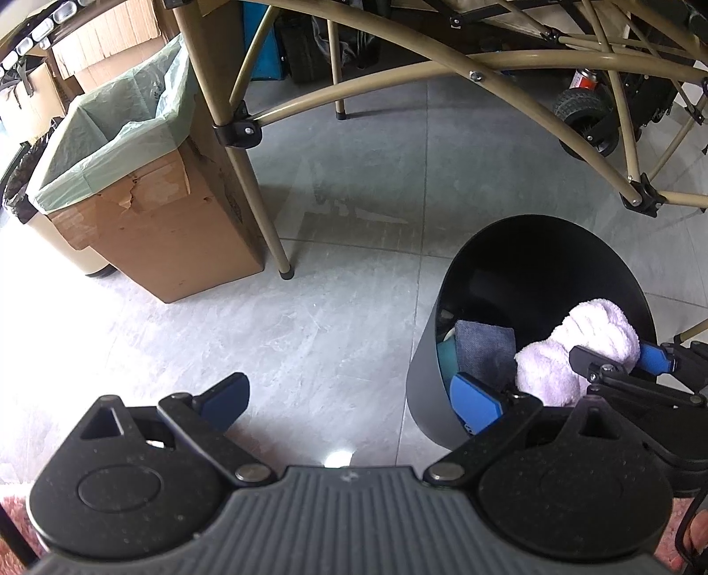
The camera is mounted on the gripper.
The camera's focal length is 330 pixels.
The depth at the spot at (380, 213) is fifty-nine centimetres.
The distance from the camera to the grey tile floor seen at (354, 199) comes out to sixty-one centimetres.
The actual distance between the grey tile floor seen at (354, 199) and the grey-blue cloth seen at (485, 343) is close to thirty-five centimetres.
